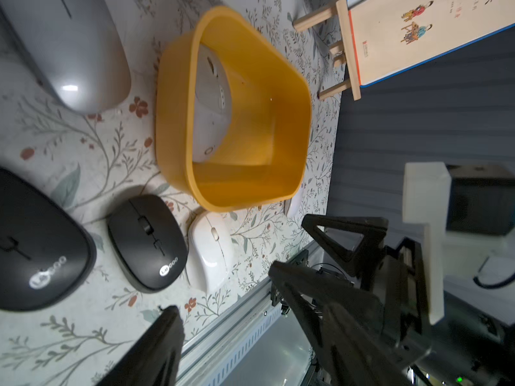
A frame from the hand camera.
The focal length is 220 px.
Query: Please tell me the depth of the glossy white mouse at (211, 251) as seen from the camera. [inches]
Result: 10.0 inches
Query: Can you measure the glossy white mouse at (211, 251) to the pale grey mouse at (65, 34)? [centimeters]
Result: 20.9 centimeters
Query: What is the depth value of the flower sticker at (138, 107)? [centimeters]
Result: 19.1 centimeters
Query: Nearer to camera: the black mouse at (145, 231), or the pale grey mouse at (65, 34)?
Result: The pale grey mouse
